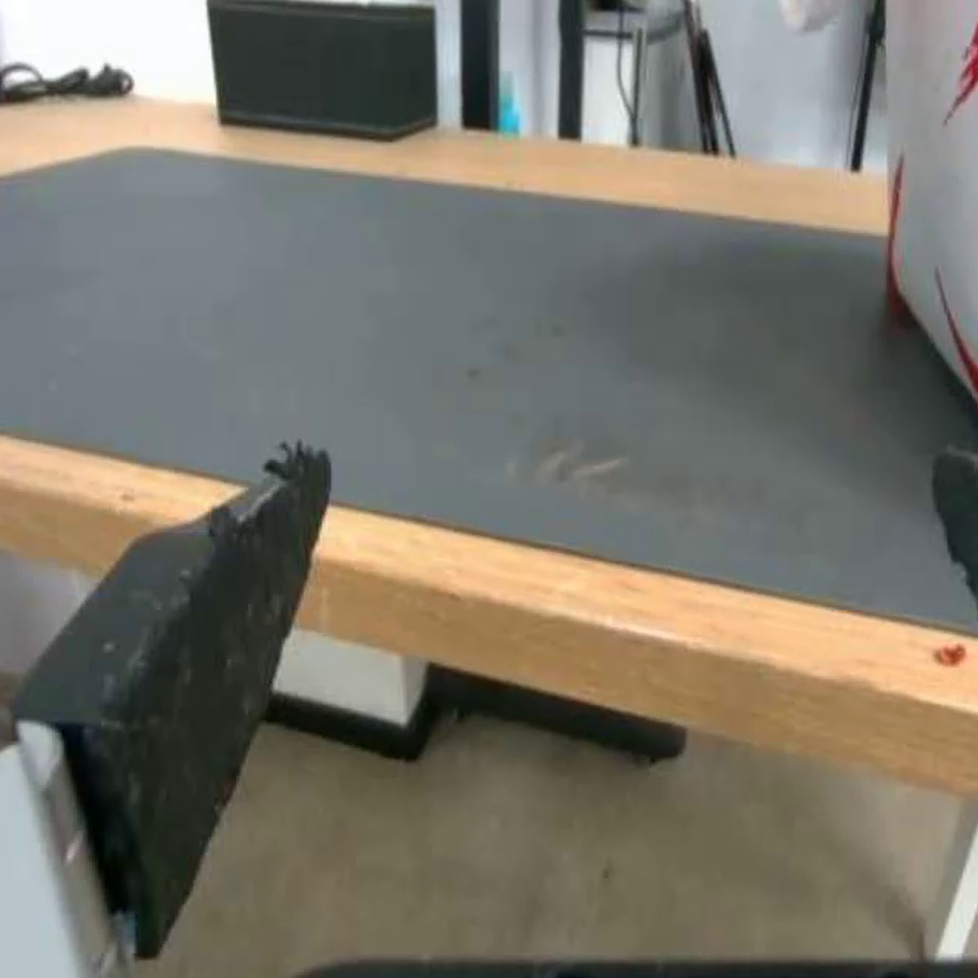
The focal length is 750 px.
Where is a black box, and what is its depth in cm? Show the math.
Position in the image: (301, 63)
Opposite edges: (213, 62), (434, 74)
Span in pixels = √((434 - 213)² + (74 - 62)²) = 221 px
Physical span ≈ 22.4 cm
Distance from the camera = focal length · physical span / span in pixels = 750 · 22.4 / 221 = 76.0 cm
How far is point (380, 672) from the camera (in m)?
1.187
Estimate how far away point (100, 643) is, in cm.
8.0
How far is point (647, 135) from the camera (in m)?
2.108
